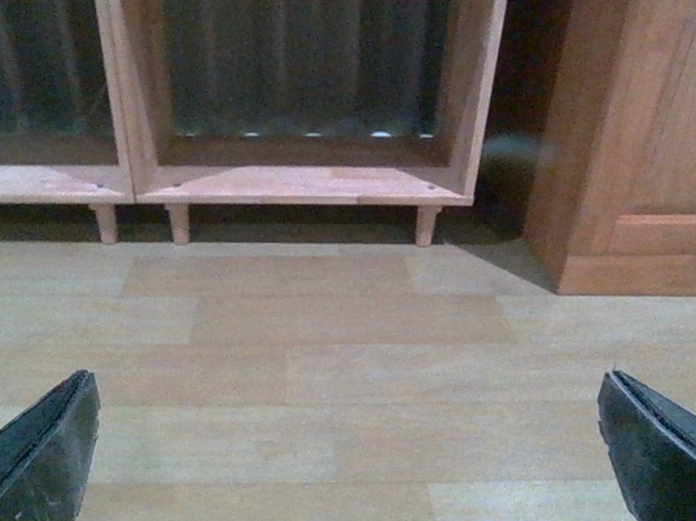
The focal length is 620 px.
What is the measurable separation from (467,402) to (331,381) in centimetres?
18.6

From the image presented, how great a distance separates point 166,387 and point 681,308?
0.81 m

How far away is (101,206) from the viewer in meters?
1.09

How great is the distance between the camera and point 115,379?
0.84 meters

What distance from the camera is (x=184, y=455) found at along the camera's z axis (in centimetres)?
74.2

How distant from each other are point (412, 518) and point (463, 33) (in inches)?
30.67

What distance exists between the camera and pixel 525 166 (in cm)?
112.8

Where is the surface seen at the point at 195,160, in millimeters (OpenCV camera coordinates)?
(-306, -201, 1211)

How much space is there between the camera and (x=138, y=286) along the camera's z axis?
3.325 feet

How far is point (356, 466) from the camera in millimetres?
746

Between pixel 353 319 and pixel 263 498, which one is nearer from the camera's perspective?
pixel 263 498

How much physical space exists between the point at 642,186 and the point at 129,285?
2.743 feet

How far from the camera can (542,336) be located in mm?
969

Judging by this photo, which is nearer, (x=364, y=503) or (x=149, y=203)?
(x=364, y=503)

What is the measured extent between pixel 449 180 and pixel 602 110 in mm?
327

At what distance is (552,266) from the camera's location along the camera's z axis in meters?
1.08

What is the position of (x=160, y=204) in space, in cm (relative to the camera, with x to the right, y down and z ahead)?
(-37.3, -11.0, 119.4)

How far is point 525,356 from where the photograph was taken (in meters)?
0.93

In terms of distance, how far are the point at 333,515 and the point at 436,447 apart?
166mm

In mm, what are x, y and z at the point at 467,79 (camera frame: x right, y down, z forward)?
(202, -309, 1069)

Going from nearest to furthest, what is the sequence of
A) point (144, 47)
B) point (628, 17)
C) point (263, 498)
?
point (263, 498) < point (628, 17) < point (144, 47)

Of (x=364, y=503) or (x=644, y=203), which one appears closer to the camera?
(x=364, y=503)

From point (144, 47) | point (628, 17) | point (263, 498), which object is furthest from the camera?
point (144, 47)
